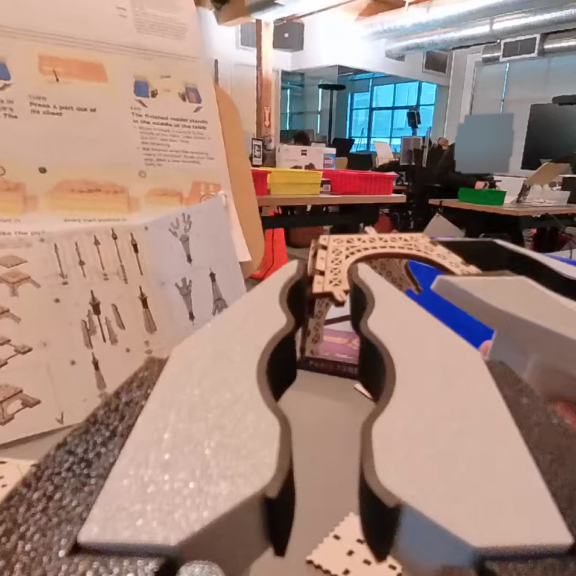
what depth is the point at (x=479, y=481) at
About 68 mm
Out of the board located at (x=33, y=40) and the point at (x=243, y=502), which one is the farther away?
The board located at (x=33, y=40)
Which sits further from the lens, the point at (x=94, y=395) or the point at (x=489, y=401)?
The point at (x=94, y=395)
